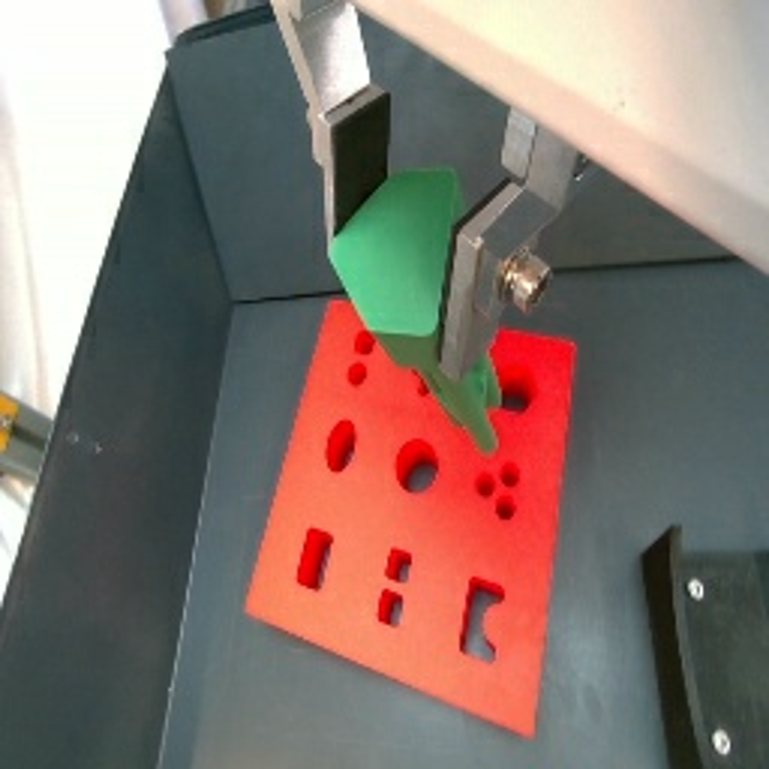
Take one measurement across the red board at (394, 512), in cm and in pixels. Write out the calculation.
True size: about 22.7 cm
Edge pixels: (277, 493), (553, 539)
Apparent size = sqrt((553 - 277)^2 + (539 - 493)^2) = 280 px
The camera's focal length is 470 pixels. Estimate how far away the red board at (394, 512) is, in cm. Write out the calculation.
Distance = focal length * true size / apparent size = 470 * 22.7 / 280 = 38.1 cm
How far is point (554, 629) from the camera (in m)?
0.374
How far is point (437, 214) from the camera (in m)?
0.139
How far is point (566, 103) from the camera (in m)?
0.069
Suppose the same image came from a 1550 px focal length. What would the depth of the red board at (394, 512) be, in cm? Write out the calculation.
Distance = focal length * true size / apparent size = 1550 * 22.7 / 280 = 125.7 cm
